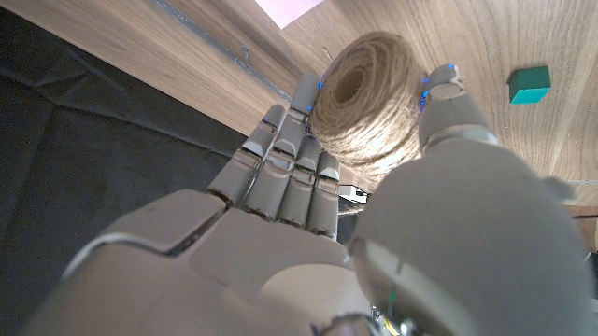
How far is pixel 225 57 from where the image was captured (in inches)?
12.73

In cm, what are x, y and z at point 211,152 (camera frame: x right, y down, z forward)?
(-23.7, -5.5, 54.2)

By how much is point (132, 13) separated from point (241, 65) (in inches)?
5.86

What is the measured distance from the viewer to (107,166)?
413 millimetres

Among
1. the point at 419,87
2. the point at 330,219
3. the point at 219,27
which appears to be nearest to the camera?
the point at 419,87

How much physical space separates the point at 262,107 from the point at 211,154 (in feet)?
0.648

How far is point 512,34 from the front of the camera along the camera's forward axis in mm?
204

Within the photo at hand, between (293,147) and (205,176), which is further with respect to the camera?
(205,176)

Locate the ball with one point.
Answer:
(363, 98)

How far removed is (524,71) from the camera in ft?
0.769

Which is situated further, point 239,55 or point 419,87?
point 239,55

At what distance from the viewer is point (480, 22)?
0.660 ft

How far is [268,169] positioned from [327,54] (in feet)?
0.733

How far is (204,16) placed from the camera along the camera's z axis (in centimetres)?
26.2

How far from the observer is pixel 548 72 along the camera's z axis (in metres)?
0.225

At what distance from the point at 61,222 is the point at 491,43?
68.0 cm

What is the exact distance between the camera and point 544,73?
0.742ft

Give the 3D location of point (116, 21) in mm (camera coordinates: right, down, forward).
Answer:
(-271, -208, 302)
